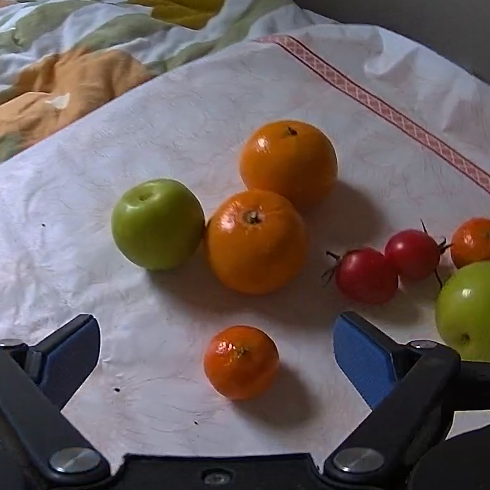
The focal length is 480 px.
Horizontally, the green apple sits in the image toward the left.
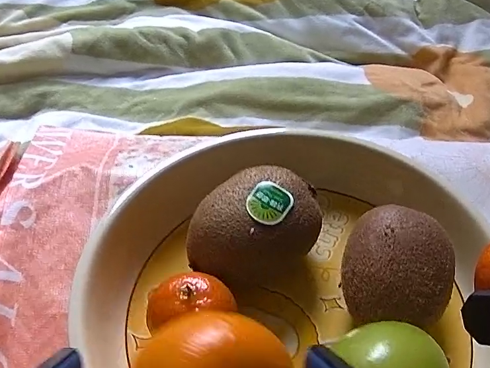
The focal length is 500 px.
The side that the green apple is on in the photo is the right.
